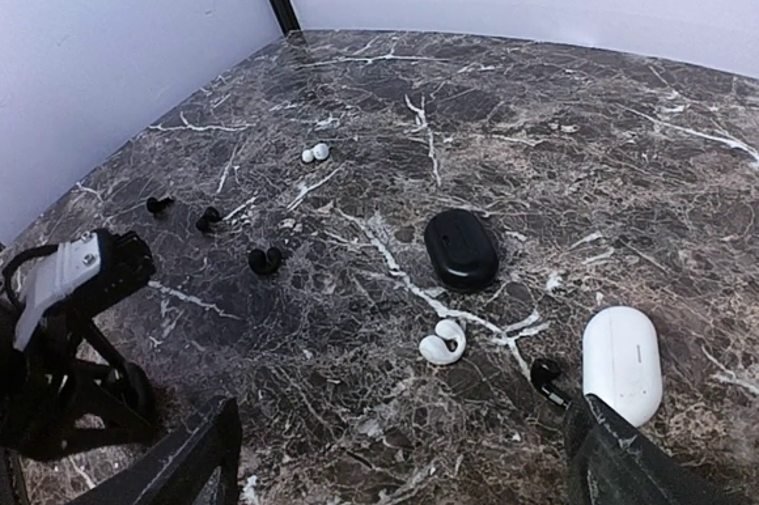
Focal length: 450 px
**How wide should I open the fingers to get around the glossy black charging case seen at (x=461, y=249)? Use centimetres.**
Approx. 3.8 cm.

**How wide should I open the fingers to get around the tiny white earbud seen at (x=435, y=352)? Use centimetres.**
Approx. 1.8 cm.

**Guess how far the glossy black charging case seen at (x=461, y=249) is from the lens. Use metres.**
Approx. 0.272 m.

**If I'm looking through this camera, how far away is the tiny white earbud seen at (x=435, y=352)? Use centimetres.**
Approx. 23.6 cm.

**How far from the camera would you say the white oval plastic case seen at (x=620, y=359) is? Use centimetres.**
Approx. 18.8 cm.

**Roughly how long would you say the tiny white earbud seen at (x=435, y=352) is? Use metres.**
Approx. 0.026 m.

